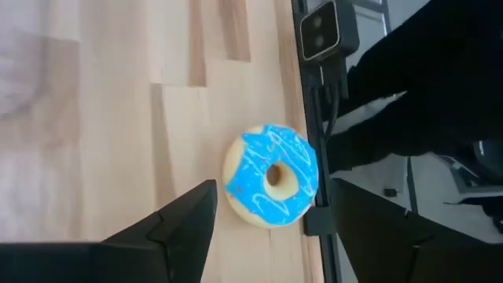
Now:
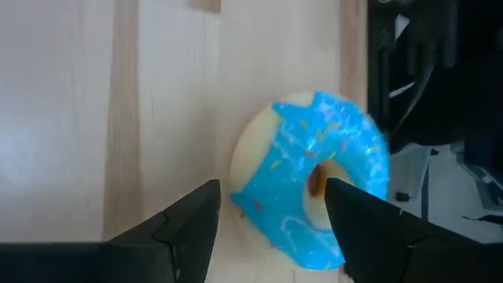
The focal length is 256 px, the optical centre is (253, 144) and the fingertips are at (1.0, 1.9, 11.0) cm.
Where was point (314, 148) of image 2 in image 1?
[267, 156]
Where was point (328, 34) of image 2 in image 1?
[274, 85]
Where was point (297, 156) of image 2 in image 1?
[257, 161]
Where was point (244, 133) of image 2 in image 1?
[228, 152]
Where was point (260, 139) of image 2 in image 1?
[236, 155]
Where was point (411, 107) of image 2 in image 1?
[334, 123]
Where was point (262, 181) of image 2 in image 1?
[240, 177]
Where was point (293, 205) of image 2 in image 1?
[258, 187]
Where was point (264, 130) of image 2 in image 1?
[237, 150]
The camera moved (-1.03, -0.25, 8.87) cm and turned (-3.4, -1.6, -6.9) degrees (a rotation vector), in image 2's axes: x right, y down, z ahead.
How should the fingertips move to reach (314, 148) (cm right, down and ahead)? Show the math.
Match in image 1: (267, 156)
Lens distortion: small
With the camera's turn undone = (267, 156) rotated by (3.4, 1.6, 6.9) degrees = (274, 143)
Disparity in x = 274 - 314 = -40 px
Pixels from centre = 274 - 253 = 21 px
Depth = (focal length · move right - pixels from centre · move ahead) / disparity = (256 · (-1.03) - 21 · 8.87) / (-40) = (-263.68 - 186.27) / (-40) = -449.95 / (-40) = 11.2 cm
Right of the camera = (x - centre x) · depth / focal length = (314 - 253) · 11.2 / 256 = 2.7 cm
Down from the camera = (y - centre y) · depth / focal length = (148 - 144) · 11.2 / 256 = 0.2 cm
From the fingertips = (right, down, depth) - fingertips = (2.7, 0.2, 11.2) - (1.0, 1.9, 11.0) = (1.7, -1.7, 0.2) cm
Between the fingers? maybe
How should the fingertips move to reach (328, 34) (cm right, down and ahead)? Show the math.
Match in image 1: (274, 85)
Lens distortion: small
With the camera's turn undone = (274, 85) rotated by (3.4, 1.6, 6.9) degrees = (290, 72)
Disparity in x = 290 - 328 = -38 px
Pixels from centre = 290 - 253 = 37 px
Depth = (focal length · move right - pixels from centre · move ahead) / disparity = (256 · (-1.03) - 37 · 8.87) / (-38) = (-263.68 - 328.19) / (-38) = -591.87 / (-38) = 15.6 cm
Right of the camera = (x - centre x) · depth / focal length = (328 - 253) · 15.6 / 256 = 4.6 cm
Down from the camera = (y - centre y) · depth / focal length = (34 - 144) · 15.6 / 256 = -6.7 cm
From the fingertips = (right, down, depth) - fingertips = (4.6, -6.7, 15.6) - (1.0, 1.9, 11.0) = (3.6, -8.6, 4.6) cm
Between the fingers? no
